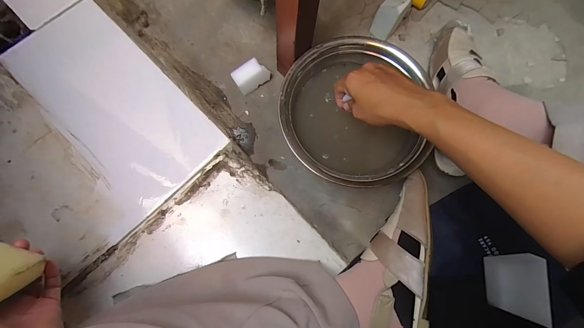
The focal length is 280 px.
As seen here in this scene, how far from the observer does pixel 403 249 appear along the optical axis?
366 millimetres

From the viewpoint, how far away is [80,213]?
1.404 feet

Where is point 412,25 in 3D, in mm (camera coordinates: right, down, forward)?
(227, -262, 522)

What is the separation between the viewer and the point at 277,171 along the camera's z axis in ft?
1.502

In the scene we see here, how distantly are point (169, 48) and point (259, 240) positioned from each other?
37.4cm

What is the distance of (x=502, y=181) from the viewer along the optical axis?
0.237m

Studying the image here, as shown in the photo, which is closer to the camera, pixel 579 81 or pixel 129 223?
pixel 129 223

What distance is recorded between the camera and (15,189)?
426mm

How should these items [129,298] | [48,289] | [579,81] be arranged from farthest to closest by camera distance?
[579,81] → [129,298] → [48,289]

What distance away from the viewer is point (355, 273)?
41.4 centimetres

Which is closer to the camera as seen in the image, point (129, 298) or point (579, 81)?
point (129, 298)

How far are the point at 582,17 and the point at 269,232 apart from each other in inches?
27.54

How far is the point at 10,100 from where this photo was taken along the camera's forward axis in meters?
0.461

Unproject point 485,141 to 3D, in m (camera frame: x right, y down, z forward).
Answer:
(0.173, -0.020, 0.248)

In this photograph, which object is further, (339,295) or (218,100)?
(218,100)

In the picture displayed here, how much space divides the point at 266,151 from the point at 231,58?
0.182m

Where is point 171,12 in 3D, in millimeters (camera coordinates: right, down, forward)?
(-223, -281, 515)

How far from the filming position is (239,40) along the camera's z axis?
0.503 meters

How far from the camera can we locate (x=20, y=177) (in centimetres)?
43.2

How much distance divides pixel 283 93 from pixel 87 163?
333 mm

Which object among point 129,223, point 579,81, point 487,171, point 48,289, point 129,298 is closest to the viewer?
point 487,171

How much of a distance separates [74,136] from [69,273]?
21.2 centimetres

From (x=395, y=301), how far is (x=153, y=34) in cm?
58.1
